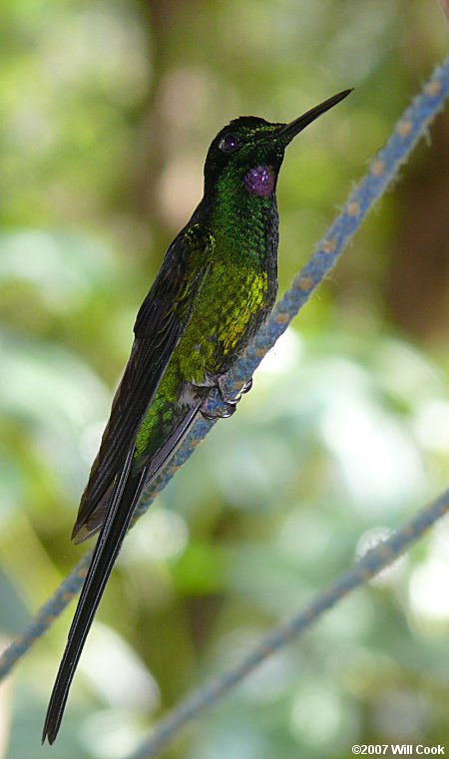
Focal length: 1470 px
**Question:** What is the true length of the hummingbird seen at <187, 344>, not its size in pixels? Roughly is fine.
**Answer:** Approximately 6 in.

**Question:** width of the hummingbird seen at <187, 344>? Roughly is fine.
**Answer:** Approximately 1 in.

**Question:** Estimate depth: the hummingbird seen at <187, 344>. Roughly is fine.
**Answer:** Approximately 13 in.

